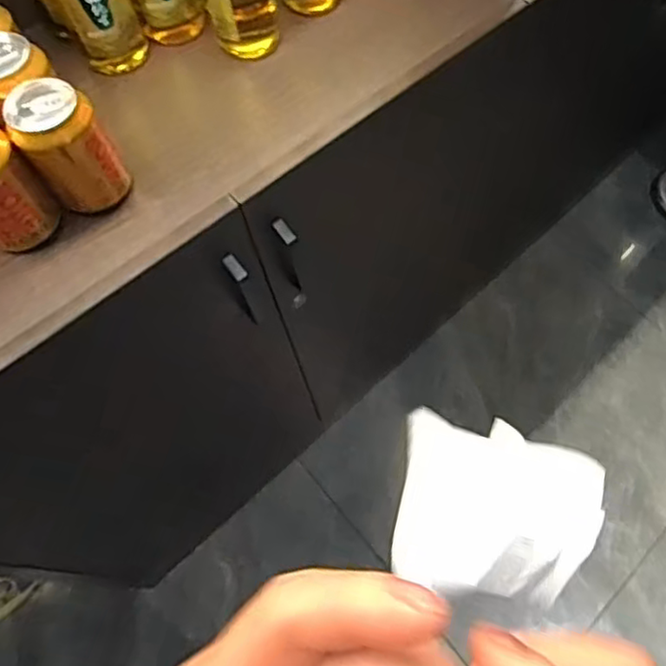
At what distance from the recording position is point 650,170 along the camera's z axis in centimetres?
158.7

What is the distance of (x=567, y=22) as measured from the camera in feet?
3.469

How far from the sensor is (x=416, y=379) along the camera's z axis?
1440mm

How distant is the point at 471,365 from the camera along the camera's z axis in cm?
142.8

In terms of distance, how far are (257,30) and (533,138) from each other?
0.773m

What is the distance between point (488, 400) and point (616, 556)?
38.3 centimetres

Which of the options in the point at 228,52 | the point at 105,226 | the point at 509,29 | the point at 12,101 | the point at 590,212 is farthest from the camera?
the point at 590,212

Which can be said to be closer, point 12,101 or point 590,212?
point 12,101

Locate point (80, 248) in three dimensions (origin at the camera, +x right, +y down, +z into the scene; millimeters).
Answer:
(-223, -81, 599)

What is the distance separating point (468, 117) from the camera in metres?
1.169

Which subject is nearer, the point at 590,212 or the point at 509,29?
the point at 509,29

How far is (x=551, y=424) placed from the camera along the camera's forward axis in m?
1.386

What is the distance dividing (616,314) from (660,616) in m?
0.621

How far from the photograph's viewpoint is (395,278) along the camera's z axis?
1345 mm

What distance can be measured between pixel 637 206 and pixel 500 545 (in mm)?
1556

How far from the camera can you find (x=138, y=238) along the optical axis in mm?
598

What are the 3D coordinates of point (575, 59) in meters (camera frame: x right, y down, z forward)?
(0.468, -0.527, 1.120)

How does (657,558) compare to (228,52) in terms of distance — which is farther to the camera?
(657,558)

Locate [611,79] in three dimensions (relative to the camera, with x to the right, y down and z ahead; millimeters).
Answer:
(559, -506, 1161)

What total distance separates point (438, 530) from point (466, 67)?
1.012 m

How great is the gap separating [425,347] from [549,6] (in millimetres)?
760

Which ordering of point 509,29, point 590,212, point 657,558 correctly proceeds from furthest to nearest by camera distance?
1. point 590,212
2. point 657,558
3. point 509,29

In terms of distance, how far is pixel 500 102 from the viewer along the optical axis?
1.160 meters
